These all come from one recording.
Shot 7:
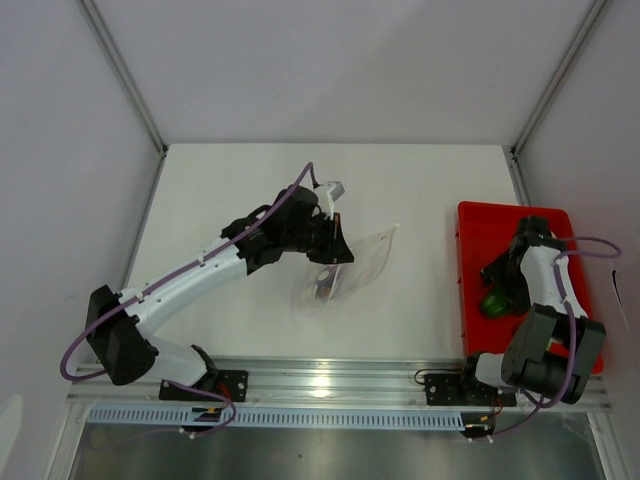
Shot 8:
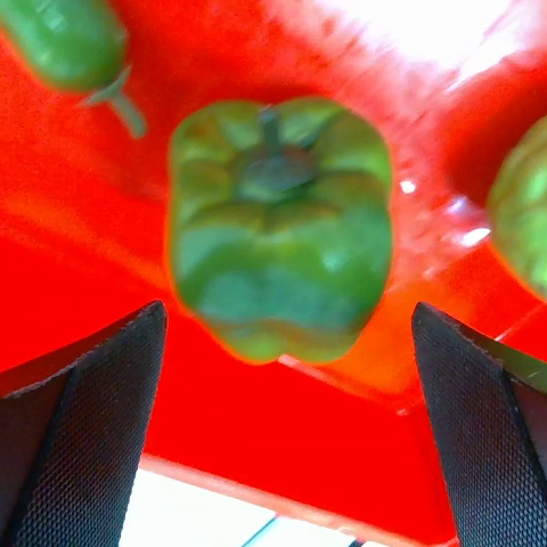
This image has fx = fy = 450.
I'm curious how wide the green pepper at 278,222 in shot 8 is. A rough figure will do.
About 67 mm.
